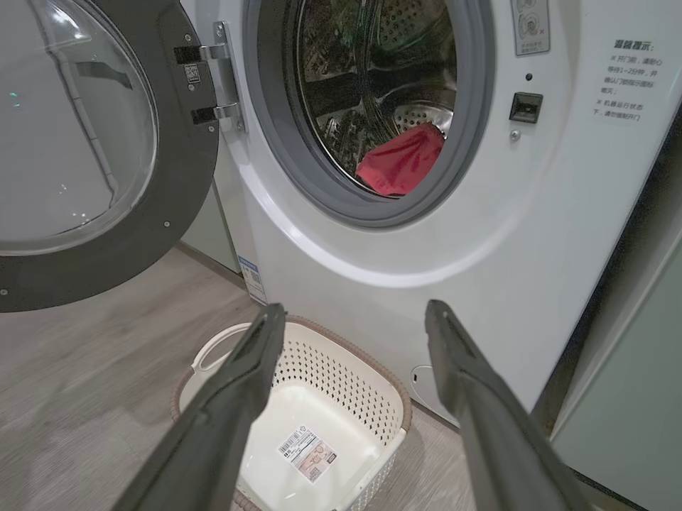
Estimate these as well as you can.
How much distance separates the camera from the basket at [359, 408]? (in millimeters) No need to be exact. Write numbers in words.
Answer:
Five hundred forty-four millimetres.
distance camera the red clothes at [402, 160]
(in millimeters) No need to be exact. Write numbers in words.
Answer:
Five hundred thirty-eight millimetres.
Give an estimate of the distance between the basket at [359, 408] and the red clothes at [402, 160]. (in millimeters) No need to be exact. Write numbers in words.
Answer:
Three hundred ninety-seven millimetres.
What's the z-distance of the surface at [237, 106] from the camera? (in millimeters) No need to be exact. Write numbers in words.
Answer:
Five hundred two millimetres.
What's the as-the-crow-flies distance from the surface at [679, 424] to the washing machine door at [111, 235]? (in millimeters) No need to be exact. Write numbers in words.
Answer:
Six hundred sixty-nine millimetres.
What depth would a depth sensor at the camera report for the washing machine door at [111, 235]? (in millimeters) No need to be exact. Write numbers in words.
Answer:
Four hundred sixty-two millimetres.
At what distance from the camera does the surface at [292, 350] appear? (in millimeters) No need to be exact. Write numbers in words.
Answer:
Five hundred ninety-nine millimetres.
